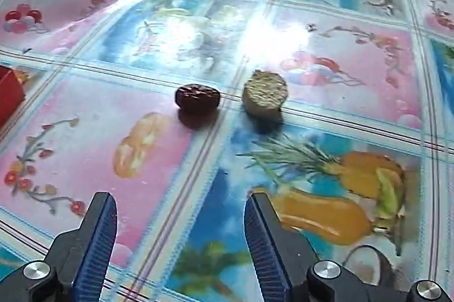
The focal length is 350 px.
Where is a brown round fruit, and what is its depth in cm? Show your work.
Pixel: (196, 98)
Edges: (174, 100), (220, 100)
Size in the image = 220 - 174 = 46 px
Physical size ≈ 3.0 cm
Depth = focal length × physical size / size in the image = 350 × 3.0 / 46 = 22.8 cm
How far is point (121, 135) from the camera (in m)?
0.235
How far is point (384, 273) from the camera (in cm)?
14.6
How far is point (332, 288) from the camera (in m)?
0.068
